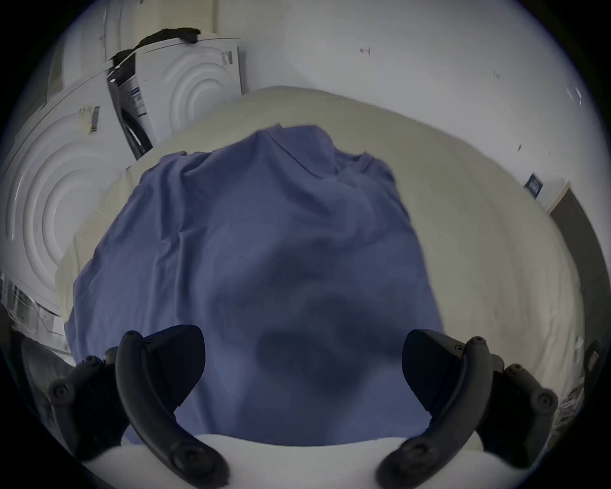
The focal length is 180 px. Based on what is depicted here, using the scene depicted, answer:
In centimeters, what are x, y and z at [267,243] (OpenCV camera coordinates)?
(-3.5, -0.1, 15.9)

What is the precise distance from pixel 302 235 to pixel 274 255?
0.104 feet

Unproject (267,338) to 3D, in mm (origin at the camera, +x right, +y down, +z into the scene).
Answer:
(-28, 69, 120)

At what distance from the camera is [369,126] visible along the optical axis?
33.9 cm

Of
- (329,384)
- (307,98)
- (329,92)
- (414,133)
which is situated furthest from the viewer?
(329,92)

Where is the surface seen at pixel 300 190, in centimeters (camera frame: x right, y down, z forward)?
(-0.6, -5.8, 18.4)

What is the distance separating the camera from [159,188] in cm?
14.8

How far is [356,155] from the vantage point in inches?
9.84

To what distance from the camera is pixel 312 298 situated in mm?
138

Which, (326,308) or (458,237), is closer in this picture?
(326,308)

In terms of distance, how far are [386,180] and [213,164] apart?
0.22 metres

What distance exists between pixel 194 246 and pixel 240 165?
0.10 m

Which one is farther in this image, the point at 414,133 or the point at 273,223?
the point at 414,133

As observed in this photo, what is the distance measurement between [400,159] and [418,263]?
0.20 meters

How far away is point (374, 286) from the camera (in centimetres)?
14.5

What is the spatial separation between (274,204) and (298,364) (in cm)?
14.8

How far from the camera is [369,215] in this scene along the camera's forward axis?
18.6cm

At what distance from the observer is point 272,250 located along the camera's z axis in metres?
0.16

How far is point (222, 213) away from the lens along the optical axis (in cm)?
17.3

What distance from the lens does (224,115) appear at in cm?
34.5

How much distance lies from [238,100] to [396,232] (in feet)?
1.96

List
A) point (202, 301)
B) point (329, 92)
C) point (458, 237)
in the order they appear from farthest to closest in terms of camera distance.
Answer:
point (329, 92)
point (458, 237)
point (202, 301)

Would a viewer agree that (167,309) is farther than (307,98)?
No
